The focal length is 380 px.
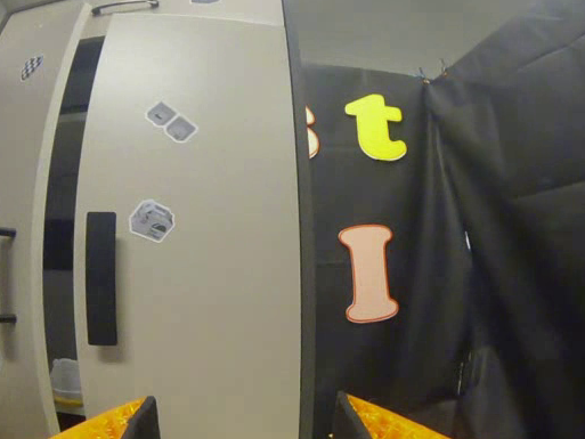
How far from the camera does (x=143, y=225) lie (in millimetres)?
354

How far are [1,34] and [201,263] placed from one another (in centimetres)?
58.8

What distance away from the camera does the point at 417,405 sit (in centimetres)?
96.9

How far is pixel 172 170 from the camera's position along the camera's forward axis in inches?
14.95

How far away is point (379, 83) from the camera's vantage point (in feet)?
4.051

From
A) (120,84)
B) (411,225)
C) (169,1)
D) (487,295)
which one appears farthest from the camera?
(411,225)

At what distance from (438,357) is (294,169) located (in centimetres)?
90.6

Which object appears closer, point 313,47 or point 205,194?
point 205,194

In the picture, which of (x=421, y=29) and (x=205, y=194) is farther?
(x=421, y=29)

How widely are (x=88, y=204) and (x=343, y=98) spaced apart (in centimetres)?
105.9

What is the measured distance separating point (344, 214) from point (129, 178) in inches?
31.97

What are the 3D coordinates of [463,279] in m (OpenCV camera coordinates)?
(0.545, 0.202, 1.041)

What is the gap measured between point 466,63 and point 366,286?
898 mm

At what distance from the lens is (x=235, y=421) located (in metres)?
0.353

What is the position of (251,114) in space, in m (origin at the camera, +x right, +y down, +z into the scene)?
(-0.048, -0.150, 0.436)

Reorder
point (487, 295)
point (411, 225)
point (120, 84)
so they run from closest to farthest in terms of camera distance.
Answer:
point (120, 84) → point (487, 295) → point (411, 225)

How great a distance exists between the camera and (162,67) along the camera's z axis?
1.303 ft

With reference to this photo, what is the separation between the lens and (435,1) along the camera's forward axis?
113.1cm

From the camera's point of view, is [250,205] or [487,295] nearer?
[250,205]

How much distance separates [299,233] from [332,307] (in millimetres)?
655

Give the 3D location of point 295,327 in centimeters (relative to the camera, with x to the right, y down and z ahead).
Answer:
(0.6, 14.2, 40.3)

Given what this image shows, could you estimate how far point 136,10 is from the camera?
45.0 cm

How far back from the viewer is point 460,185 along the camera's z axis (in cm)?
107.2
